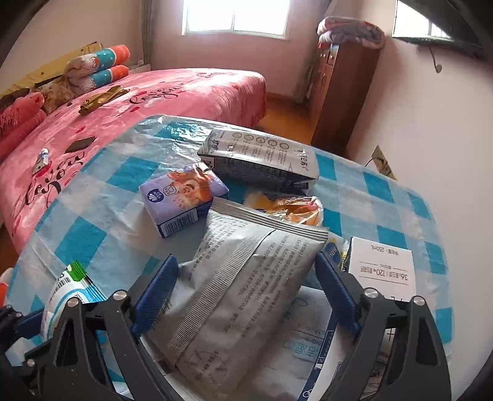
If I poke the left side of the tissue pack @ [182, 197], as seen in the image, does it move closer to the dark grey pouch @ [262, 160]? yes
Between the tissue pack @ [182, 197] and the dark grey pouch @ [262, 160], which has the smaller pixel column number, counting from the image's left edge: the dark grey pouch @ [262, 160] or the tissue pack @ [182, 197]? the tissue pack
